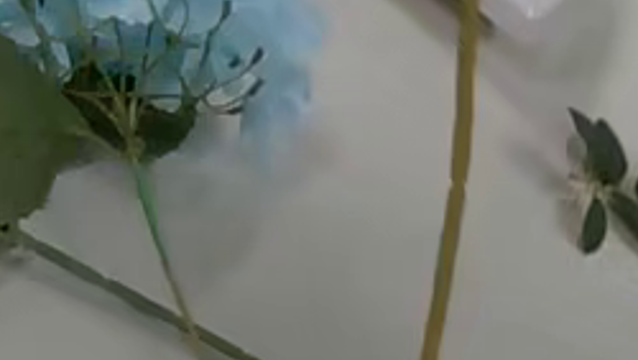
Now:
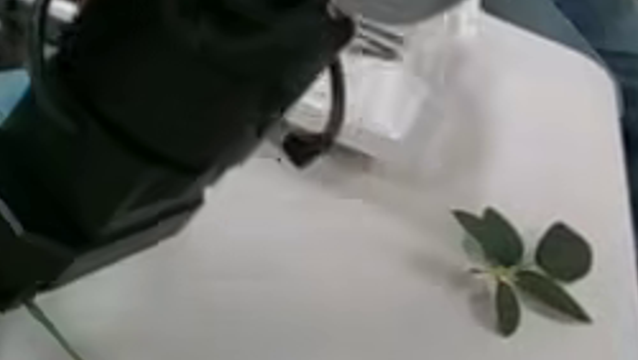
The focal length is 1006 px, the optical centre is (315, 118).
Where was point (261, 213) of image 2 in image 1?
[374, 50]
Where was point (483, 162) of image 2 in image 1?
[607, 73]
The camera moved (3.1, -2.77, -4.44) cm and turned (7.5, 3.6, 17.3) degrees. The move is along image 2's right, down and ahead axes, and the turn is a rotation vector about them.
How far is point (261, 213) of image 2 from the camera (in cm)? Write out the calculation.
In image 1: (374, 50)
Lens distortion: small
Without the rotation = (374, 50) rotated by (-7.5, -3.6, -17.3) degrees = (308, 175)
Shift in x = 308 - 261 = 47 px
Pixels from centre = 308 - 315 = -7 px
Depth = (focal length * move right - pixels from centre * move ahead) / shift = (1006 * 3.1 - (-7) * (-4.44)) / 47 = (3118.6 - 31.08) / 47 = 3087.52 / 47 = 65.7 cm
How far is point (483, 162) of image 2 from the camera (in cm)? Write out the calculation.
In image 1: (607, 73)
Lens distortion: small
Without the rotation = (607, 73) rotated by (-7.5, -3.6, -17.3) degrees = (533, 129)
Shift in x = 533 - 483 = 50 px
Pixels from centre = 533 - 315 = 218 px
Depth = (focal length * move right - pixels from centre * move ahead) / shift = (1006 * 3.1 - 218 * (-4.44)) / 50 = (3118.6 - (-967.92)) / 50 = 4086.52 / 50 = 81.7 cm
